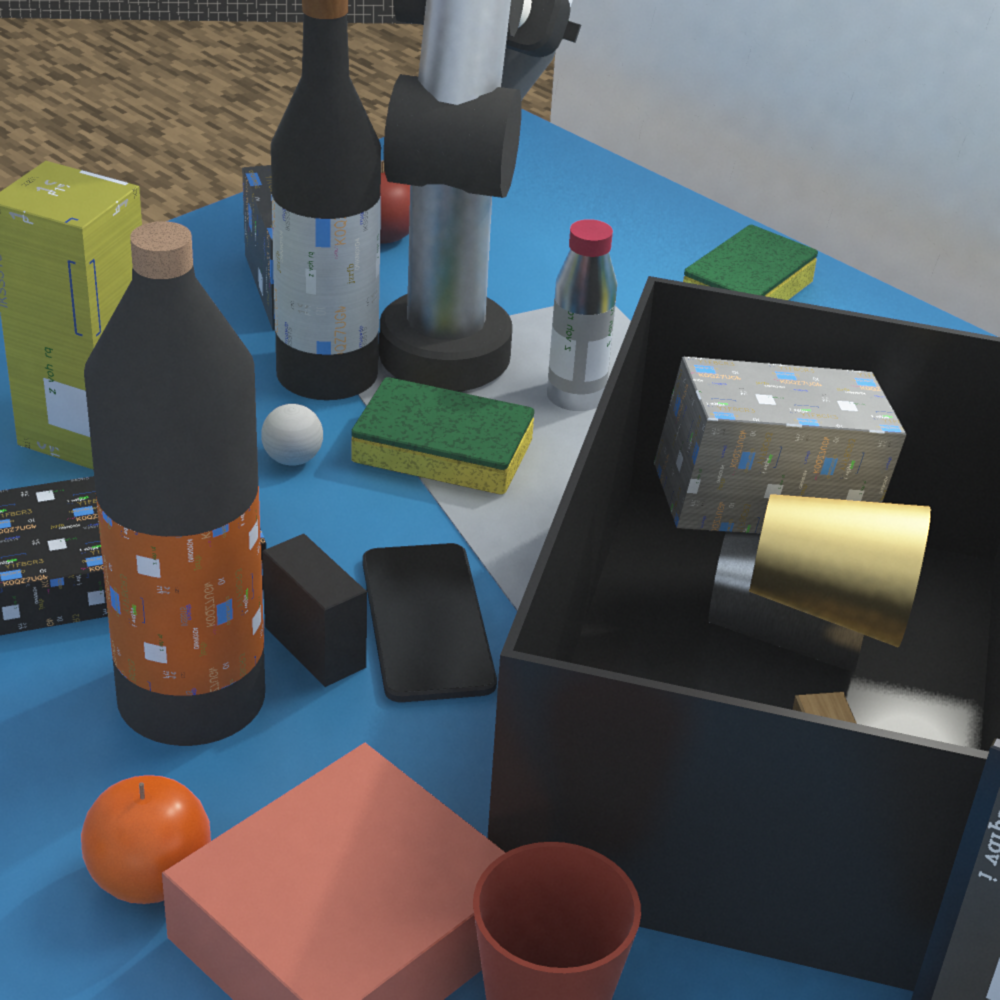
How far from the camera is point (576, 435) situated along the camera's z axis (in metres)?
1.34

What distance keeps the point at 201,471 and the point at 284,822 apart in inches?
7.37

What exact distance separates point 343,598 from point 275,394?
1.035 ft

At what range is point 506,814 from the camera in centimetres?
96.1

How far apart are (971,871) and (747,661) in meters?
0.31

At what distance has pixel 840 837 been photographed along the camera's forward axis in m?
0.91

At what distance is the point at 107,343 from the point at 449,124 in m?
0.40

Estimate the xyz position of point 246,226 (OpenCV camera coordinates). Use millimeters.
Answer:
(-204, -220, 1495)

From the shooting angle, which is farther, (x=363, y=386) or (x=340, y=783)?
(x=363, y=386)

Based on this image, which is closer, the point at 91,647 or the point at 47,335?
the point at 91,647

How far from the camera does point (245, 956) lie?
2.962 feet

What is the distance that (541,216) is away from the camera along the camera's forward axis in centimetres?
160.4

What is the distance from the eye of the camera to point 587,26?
1.80 metres

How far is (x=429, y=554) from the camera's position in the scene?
1215 mm

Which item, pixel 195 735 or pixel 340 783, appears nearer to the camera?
pixel 340 783

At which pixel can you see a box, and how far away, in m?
[771, 440], 1.082 m

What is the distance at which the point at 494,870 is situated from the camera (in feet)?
2.96

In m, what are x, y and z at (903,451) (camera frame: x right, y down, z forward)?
(0.264, -0.032, 1.215)
